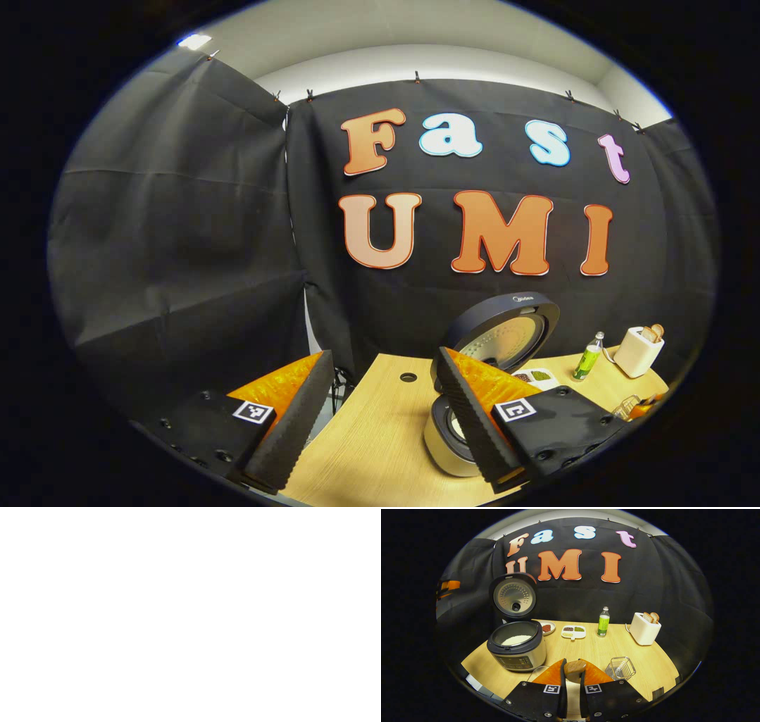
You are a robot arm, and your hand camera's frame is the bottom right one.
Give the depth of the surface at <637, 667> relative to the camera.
0.287m

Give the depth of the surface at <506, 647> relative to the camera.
0.237m

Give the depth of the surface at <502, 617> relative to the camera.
0.395m

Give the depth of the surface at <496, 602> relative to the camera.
0.330m

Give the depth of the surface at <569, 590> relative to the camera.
0.751m

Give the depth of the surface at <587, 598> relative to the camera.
0.762m

